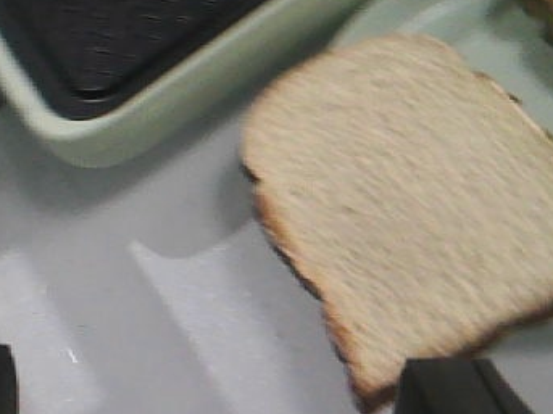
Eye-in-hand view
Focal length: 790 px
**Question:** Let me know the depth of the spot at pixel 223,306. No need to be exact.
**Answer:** Approximately 32 centimetres

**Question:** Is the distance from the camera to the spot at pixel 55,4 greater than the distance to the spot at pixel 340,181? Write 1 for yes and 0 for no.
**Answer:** 1

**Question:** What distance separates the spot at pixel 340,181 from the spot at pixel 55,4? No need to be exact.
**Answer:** Approximately 16 centimetres

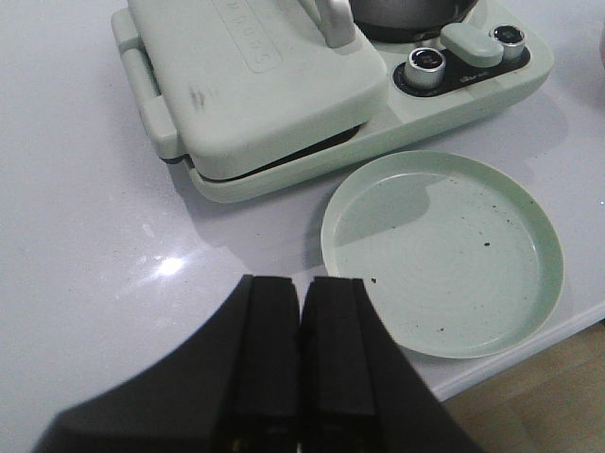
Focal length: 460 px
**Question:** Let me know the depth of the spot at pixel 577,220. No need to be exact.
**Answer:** Approximately 40 centimetres

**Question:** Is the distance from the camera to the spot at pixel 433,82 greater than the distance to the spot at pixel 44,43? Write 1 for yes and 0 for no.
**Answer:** 0

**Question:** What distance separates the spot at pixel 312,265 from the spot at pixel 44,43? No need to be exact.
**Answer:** Approximately 43 centimetres

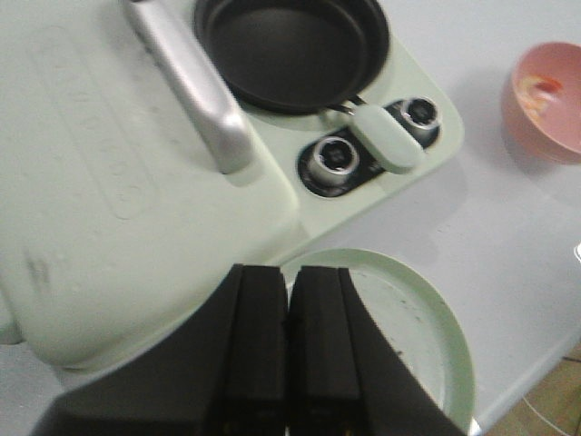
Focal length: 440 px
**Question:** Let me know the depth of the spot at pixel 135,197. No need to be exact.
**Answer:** Approximately 26 centimetres

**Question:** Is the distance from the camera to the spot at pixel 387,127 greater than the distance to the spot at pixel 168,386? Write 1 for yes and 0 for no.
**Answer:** 1

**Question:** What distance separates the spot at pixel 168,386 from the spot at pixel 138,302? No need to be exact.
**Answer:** Approximately 19 centimetres

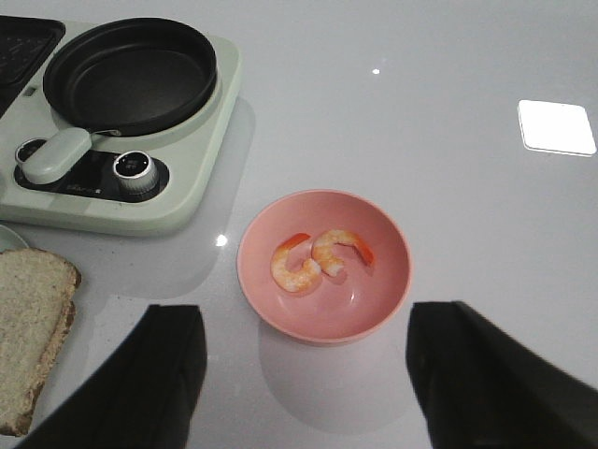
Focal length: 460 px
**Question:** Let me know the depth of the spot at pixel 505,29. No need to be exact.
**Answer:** Approximately 63 centimetres

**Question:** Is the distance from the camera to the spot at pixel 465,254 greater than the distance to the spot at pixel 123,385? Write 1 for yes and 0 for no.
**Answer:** 1

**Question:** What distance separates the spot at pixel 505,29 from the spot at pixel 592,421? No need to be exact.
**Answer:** Approximately 67 centimetres

